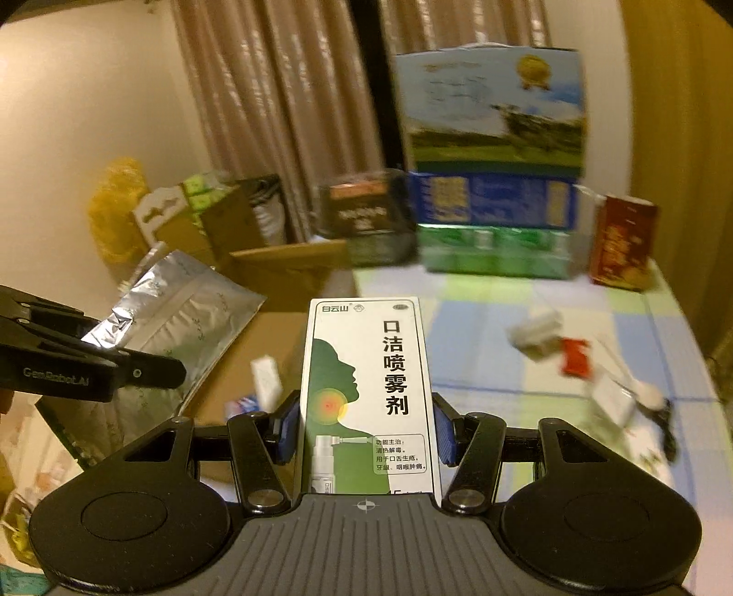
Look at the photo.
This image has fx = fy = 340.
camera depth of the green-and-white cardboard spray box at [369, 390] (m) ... 0.13
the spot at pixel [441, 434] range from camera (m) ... 0.11
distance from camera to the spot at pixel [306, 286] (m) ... 0.56
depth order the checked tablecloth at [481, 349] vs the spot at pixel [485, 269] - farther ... spot at pixel [485, 269]
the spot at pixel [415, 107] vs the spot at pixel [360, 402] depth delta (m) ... 0.32
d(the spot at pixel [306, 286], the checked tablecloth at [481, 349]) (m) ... 0.30
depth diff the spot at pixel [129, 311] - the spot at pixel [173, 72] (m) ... -1.23
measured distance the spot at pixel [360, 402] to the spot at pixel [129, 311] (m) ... 0.16
